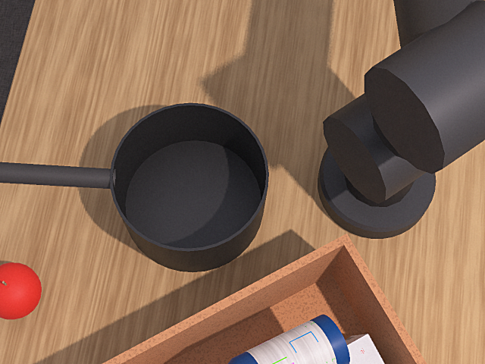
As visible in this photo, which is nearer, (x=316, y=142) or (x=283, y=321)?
(x=283, y=321)

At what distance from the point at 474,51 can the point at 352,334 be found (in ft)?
1.282

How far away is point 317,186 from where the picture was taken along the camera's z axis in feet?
3.258

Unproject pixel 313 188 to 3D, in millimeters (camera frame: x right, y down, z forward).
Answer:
(84, 8, 1000)

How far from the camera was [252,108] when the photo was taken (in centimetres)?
103.7

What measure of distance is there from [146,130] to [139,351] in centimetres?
26.0

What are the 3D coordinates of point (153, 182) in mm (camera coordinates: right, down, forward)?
(-105, 0, 997)

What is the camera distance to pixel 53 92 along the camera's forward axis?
1043mm

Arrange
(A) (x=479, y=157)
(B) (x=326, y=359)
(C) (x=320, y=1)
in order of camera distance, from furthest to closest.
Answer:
(C) (x=320, y=1)
(A) (x=479, y=157)
(B) (x=326, y=359)

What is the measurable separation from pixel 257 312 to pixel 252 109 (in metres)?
0.254

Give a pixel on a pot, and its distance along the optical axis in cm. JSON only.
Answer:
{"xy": [177, 185], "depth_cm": 99.6}

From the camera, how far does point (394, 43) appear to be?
3.511ft

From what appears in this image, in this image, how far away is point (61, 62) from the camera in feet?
3.470

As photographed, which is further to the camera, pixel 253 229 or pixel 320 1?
pixel 320 1

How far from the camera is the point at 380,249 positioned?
97.4 cm

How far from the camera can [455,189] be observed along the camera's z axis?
1.001 m

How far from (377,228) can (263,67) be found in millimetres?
257

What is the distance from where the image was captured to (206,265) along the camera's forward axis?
0.941m
